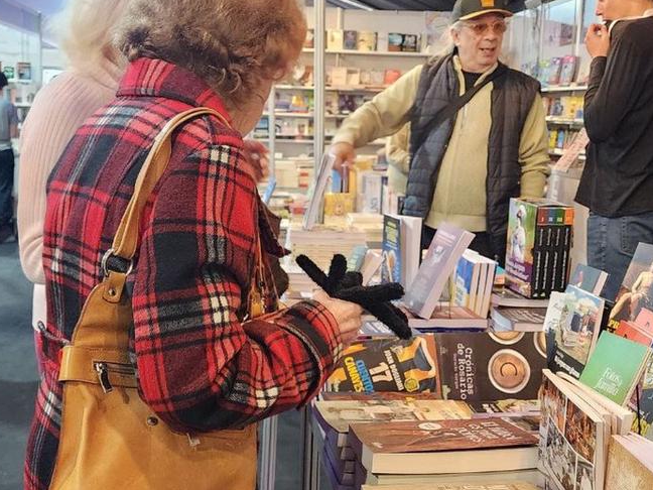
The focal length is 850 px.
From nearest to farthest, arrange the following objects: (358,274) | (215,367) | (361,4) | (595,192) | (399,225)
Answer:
1. (215,367)
2. (358,274)
3. (399,225)
4. (595,192)
5. (361,4)

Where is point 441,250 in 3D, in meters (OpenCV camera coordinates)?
(0.26, 0.01, 1.89)

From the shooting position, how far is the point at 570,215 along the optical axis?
217 centimetres

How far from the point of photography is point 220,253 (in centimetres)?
95

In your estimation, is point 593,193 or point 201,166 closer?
point 201,166

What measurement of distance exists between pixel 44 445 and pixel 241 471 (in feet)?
0.94

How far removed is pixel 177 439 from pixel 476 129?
90.6 inches

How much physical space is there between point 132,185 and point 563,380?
24.6 inches

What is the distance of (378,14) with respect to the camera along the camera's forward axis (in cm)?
959

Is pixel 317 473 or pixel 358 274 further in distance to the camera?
pixel 317 473

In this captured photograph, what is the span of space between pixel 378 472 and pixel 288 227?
217 cm

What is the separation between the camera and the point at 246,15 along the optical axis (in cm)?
107

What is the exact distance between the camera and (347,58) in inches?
370

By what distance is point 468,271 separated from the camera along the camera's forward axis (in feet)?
6.48

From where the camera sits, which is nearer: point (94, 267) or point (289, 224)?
point (94, 267)

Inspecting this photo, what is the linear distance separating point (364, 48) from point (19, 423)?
6.45 meters

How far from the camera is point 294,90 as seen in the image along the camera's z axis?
9.85 metres

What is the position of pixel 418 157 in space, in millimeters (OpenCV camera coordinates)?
(351, -331, 3213)

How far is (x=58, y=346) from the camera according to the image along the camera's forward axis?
1118 mm

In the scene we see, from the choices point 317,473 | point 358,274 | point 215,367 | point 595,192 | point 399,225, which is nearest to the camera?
point 215,367

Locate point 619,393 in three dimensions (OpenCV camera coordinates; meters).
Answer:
(0.40, 0.20, 1.14)

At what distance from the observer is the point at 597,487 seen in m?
1.00

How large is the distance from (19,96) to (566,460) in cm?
1483
